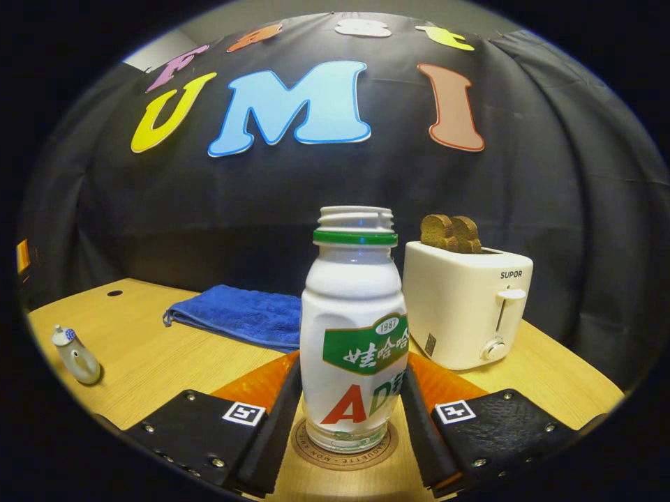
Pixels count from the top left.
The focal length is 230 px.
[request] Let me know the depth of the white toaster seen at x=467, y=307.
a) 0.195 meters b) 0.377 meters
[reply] a
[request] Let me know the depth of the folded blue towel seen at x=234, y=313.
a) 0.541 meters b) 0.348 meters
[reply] b
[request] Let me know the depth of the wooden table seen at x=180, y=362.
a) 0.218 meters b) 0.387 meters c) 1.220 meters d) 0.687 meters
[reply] a
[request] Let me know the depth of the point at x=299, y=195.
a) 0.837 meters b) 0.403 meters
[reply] b
